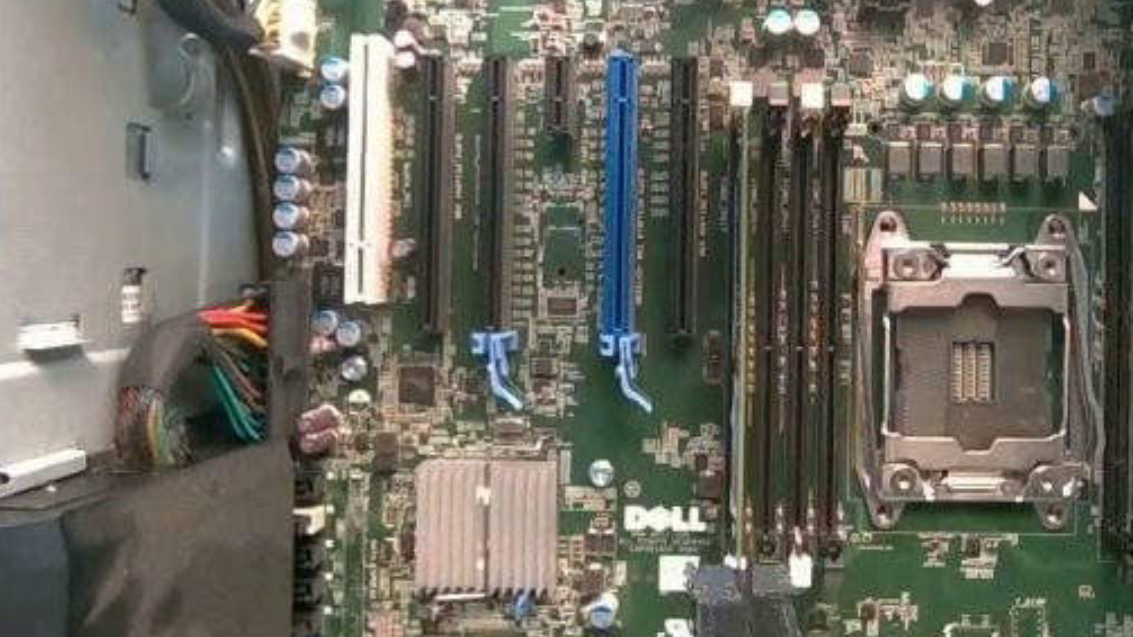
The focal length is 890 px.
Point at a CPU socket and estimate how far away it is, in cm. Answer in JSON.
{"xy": [967, 417], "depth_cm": 29.0}
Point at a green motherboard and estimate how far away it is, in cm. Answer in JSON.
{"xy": [613, 379], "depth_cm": 29.4}
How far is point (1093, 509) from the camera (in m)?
0.292
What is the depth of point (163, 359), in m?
0.229
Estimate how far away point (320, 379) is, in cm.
29.4
